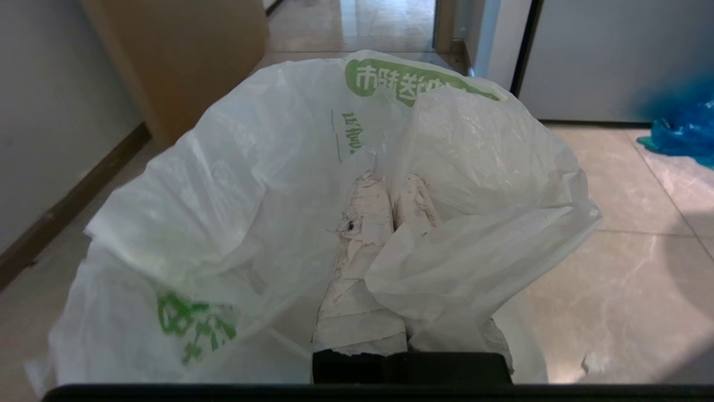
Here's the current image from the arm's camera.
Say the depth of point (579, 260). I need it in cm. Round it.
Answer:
92 centimetres
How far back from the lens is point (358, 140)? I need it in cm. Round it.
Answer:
21 centimetres
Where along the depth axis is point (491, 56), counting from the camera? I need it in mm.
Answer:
1264 millimetres
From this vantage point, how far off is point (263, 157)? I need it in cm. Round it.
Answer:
21 centimetres
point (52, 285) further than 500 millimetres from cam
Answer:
yes
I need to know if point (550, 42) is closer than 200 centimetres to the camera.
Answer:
yes
